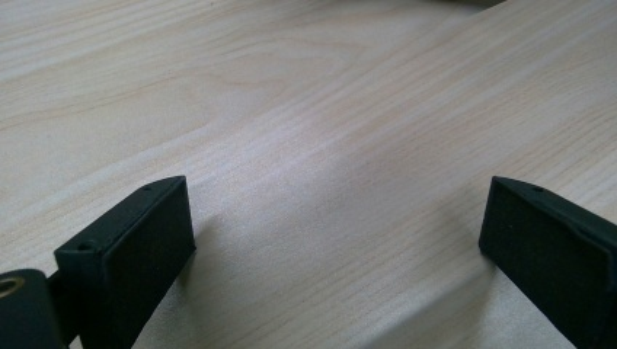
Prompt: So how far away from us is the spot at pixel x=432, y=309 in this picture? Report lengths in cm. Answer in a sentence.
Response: The spot at pixel x=432, y=309 lies at roughly 11.1 centimetres from the camera.

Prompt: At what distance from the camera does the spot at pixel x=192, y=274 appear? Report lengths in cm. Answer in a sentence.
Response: The spot at pixel x=192, y=274 sits 10.5 centimetres from the camera.

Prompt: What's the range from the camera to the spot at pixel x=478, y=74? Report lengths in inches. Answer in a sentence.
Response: The spot at pixel x=478, y=74 appears at a camera distance of 6.4 inches.

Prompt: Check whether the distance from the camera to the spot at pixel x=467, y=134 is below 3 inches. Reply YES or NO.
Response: NO

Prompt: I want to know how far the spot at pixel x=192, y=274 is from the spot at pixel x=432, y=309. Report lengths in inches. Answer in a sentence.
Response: The Euclidean distance from the spot at pixel x=192, y=274 to the spot at pixel x=432, y=309 measures 3.3 inches.

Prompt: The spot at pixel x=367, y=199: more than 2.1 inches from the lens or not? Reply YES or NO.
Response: YES

